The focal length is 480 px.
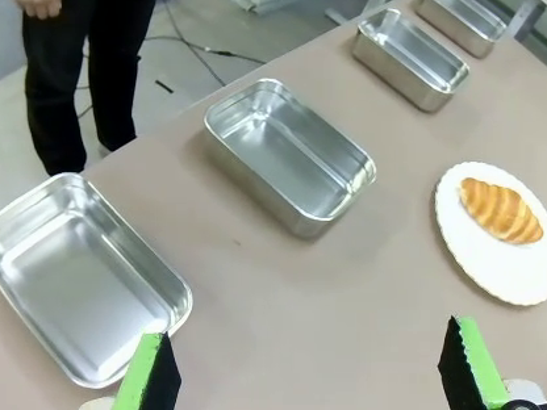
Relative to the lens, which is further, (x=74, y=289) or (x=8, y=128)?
(x=8, y=128)

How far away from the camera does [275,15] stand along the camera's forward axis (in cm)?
226.8

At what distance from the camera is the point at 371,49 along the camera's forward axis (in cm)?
69.5

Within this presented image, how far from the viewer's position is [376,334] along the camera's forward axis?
1.585ft

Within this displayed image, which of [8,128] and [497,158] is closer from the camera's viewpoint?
[497,158]

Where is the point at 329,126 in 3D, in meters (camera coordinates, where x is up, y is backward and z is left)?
(0.093, -0.556, -0.066)

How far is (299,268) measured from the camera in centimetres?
50.1

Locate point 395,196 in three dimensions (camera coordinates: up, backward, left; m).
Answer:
(0.011, -0.595, -0.155)

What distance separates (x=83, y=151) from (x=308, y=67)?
3.101ft

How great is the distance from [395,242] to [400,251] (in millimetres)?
13

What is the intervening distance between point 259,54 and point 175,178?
5.496 ft

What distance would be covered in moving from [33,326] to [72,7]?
2.461 ft

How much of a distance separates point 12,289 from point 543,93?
99.0 cm

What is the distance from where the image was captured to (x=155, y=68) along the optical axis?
1.863 metres

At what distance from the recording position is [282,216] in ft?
1.668

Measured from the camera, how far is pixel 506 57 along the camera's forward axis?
90.7 cm

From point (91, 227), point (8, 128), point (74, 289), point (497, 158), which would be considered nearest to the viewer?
point (74, 289)

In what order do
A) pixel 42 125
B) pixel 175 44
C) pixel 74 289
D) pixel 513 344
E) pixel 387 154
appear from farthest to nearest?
pixel 175 44 > pixel 42 125 > pixel 387 154 > pixel 513 344 > pixel 74 289

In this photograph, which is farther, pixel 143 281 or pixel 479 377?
pixel 143 281

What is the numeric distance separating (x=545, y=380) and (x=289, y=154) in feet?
1.427

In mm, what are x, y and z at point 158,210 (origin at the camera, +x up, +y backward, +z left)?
(-6, -493, 121)

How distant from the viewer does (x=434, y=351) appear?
489mm

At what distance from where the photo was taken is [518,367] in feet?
1.662
